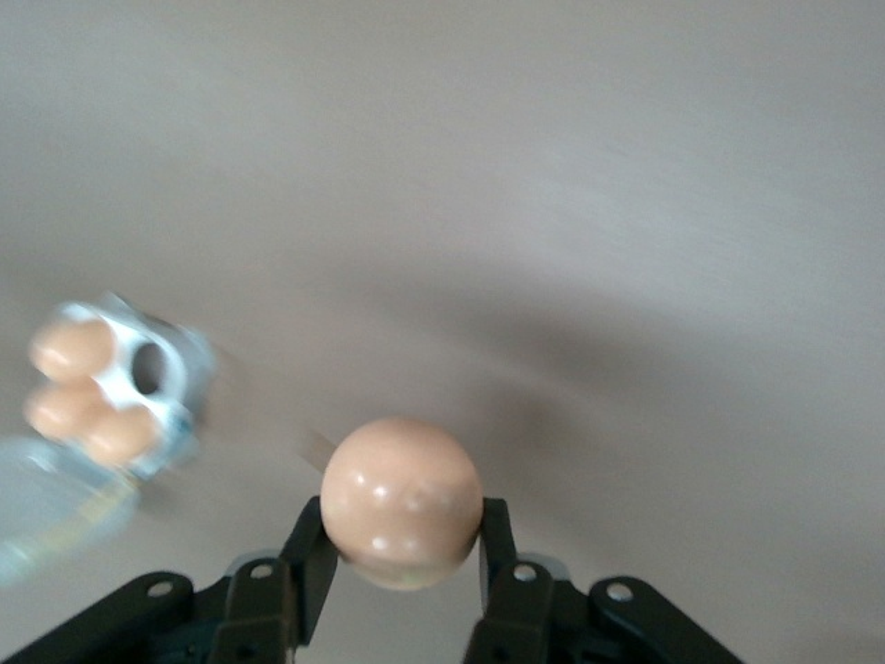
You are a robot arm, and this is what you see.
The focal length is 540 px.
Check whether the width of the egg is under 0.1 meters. yes
